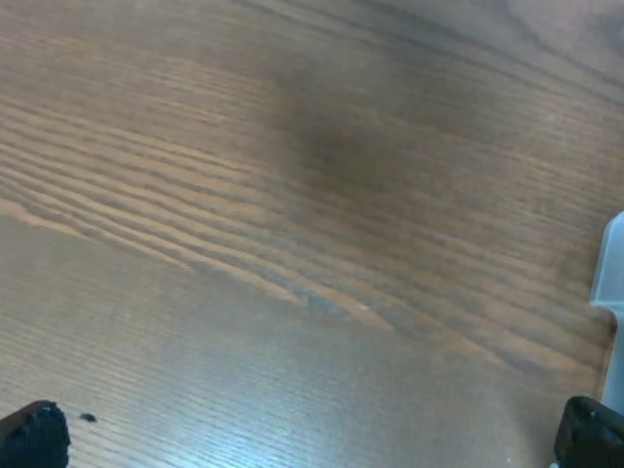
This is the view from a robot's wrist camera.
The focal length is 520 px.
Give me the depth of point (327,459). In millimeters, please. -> 323 millimetres or so.
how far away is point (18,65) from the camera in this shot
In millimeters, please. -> Estimated at 378 millimetres.
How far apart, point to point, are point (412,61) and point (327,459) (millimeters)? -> Somewhere around 280 millimetres.
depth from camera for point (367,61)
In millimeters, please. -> Somewhere near 376 millimetres.
